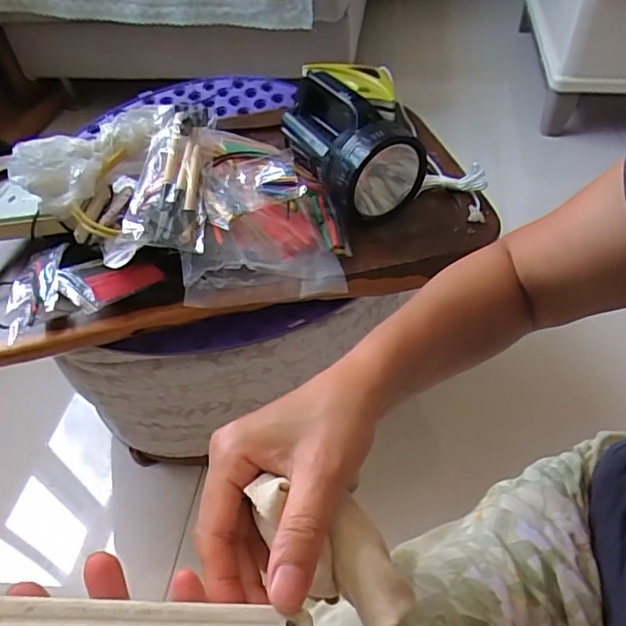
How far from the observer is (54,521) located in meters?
1.969

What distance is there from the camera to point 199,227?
1.708 ft

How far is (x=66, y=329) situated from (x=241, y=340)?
0.173 meters

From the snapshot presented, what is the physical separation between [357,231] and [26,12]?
1065 millimetres

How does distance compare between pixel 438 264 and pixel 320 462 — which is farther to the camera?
pixel 438 264

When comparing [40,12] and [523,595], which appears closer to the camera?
[523,595]

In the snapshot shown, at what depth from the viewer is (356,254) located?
0.578 m

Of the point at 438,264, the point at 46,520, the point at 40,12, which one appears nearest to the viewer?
the point at 438,264

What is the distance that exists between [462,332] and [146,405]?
0.429 m

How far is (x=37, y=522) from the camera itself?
193.0 centimetres

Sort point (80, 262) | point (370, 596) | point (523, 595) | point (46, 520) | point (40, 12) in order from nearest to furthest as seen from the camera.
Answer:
point (370, 596) < point (523, 595) < point (80, 262) < point (40, 12) < point (46, 520)

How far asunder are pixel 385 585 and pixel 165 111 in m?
0.559

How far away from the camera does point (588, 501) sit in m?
0.415

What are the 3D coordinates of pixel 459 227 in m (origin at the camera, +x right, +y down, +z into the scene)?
(0.173, -0.101, 0.615)

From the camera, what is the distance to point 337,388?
0.265 metres

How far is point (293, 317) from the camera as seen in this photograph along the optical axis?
57.4 cm

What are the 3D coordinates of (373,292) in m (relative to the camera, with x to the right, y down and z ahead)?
(0.068, -0.024, 0.590)

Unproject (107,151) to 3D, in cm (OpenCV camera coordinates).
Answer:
(-22.0, -17.4, 56.2)

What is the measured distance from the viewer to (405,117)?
0.721 metres

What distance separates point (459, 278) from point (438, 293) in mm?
29

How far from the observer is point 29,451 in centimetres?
191.2

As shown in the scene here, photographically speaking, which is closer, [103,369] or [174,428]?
[103,369]

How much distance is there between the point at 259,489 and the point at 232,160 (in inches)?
17.36
